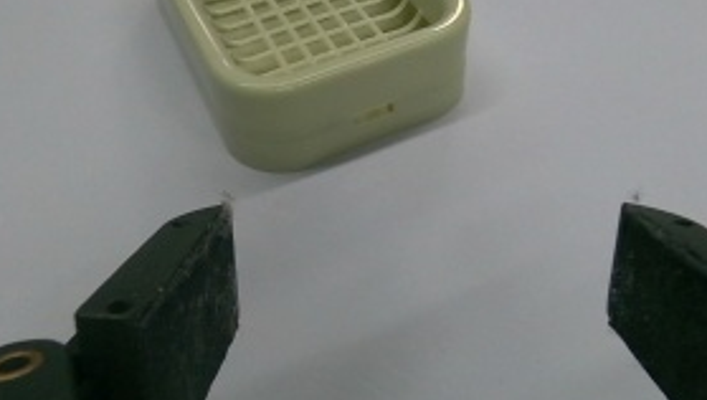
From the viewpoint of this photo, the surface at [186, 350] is 7.8 cm away.
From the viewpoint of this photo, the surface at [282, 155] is 16.8 cm away.
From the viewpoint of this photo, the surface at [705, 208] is 16.3 cm away.
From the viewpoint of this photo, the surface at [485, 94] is 19.3 cm away.
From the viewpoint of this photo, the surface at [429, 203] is 16.6 cm away.
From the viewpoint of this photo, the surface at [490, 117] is 18.6 cm away.
